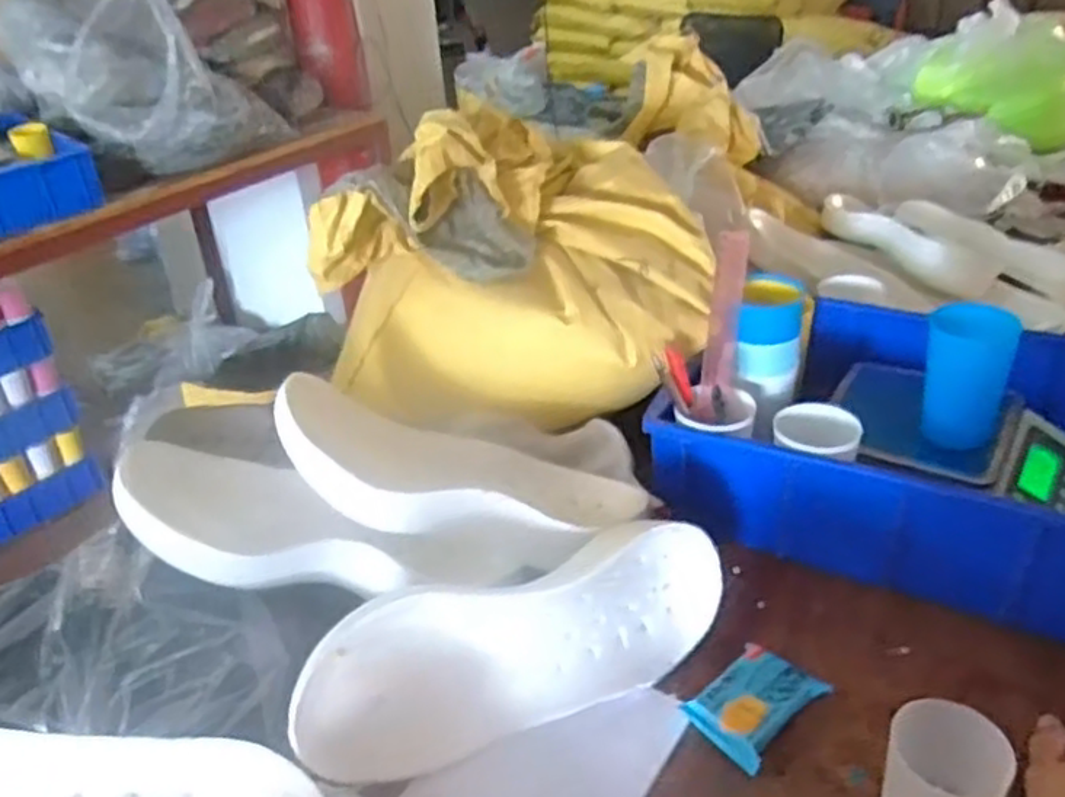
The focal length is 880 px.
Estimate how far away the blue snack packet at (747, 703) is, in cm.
57.7
